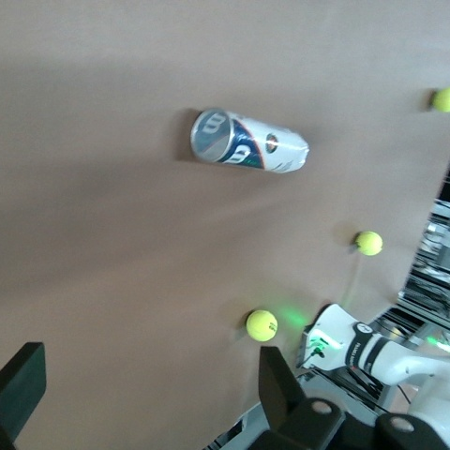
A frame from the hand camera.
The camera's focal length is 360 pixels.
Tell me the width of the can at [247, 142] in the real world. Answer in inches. 2.7 in
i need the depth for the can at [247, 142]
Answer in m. 0.508 m
